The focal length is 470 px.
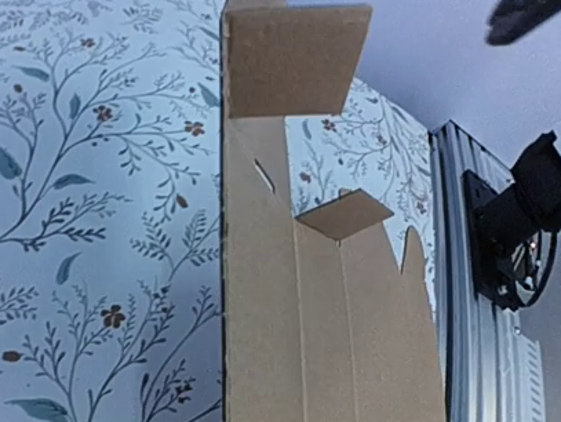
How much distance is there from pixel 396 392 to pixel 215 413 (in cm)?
14.1

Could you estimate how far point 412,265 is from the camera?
39.9 cm

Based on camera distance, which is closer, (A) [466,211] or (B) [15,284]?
(B) [15,284]

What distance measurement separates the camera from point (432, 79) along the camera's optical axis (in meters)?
0.641

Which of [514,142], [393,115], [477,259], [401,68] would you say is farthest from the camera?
[514,142]

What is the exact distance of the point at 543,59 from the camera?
58.7 centimetres

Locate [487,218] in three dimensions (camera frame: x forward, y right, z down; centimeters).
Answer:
(50.6, 23.8, 0.7)

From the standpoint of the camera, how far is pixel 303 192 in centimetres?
39.5

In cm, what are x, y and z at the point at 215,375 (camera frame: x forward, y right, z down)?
(25.8, -3.6, 9.5)

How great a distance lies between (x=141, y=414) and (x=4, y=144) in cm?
19.3

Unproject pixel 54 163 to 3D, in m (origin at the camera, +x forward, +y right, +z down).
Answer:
(0.283, -0.148, -0.033)

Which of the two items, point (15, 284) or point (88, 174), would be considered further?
point (88, 174)

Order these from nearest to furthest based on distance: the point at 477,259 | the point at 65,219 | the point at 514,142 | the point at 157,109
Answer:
the point at 65,219
the point at 157,109
the point at 477,259
the point at 514,142

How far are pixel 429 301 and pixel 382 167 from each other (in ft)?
0.508

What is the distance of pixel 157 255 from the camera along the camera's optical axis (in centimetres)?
28.6

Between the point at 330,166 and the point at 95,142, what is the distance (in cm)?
21.7

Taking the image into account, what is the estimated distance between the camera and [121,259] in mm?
270

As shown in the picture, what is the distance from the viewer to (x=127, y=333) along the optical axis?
245 millimetres

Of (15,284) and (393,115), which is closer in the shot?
(15,284)

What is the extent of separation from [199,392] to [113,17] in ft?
1.161

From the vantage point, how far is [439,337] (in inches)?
15.30

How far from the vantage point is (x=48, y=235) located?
0.828ft

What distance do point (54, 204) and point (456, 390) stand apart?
0.344 meters
